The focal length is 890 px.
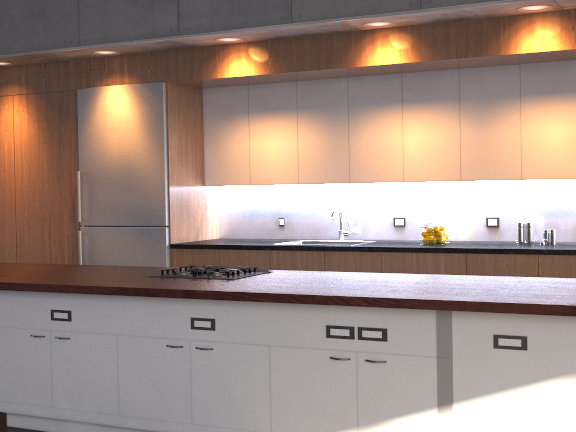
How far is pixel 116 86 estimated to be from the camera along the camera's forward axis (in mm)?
7814

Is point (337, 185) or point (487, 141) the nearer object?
point (487, 141)

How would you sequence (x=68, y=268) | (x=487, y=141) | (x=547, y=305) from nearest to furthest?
(x=547, y=305) < (x=68, y=268) < (x=487, y=141)

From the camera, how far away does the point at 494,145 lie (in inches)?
271

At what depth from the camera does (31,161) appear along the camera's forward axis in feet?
27.5

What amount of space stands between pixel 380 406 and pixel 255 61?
3.58 metres

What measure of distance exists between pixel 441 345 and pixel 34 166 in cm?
519

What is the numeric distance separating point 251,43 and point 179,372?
315 centimetres

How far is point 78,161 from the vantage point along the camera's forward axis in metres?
8.13

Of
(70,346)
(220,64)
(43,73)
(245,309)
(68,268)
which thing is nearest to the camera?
(245,309)

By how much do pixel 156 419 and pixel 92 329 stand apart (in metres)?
0.68

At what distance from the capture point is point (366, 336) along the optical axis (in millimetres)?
4569

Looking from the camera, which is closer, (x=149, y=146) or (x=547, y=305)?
(x=547, y=305)

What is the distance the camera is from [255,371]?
489 cm

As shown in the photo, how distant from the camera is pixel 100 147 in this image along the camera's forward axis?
7929 mm

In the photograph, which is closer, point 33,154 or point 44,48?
point 44,48

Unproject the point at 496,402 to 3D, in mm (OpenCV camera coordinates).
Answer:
(1010, 902, 4270)

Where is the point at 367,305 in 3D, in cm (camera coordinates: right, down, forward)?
(40, 45, 444)

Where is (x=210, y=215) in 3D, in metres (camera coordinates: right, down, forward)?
(-0.72, -0.01, 8.25)

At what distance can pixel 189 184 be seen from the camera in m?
7.95

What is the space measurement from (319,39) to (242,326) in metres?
2.90

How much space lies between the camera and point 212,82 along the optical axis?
770cm

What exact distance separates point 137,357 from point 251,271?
982mm
